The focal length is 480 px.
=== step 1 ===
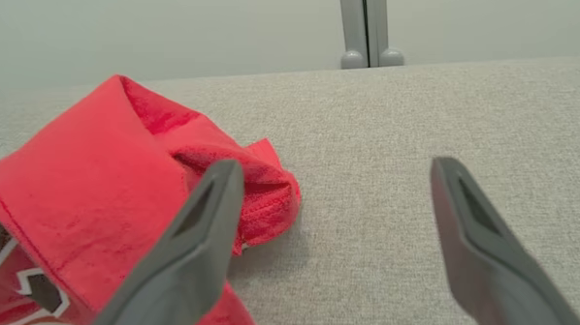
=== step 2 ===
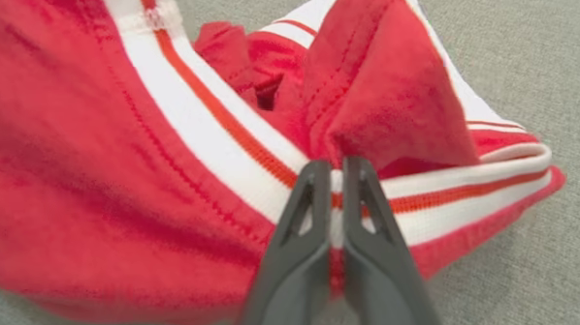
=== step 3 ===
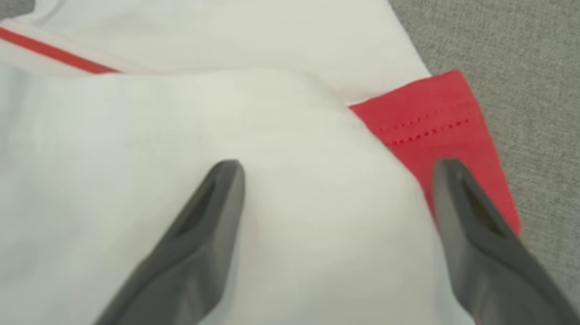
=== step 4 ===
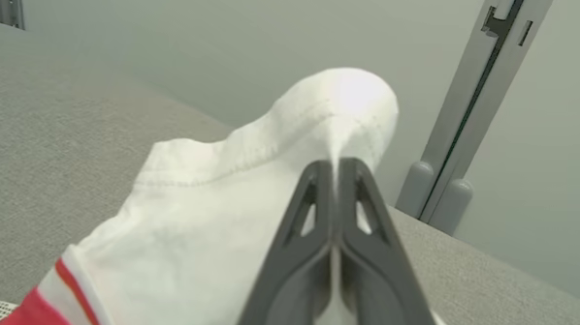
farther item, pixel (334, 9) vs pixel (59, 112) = pixel (334, 9)
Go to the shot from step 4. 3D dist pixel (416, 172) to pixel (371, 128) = 67.0 cm
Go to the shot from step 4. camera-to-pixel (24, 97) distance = 46.1 cm
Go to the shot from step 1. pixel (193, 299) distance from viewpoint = 8.3 cm
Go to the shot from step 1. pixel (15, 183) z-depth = 18.3 cm
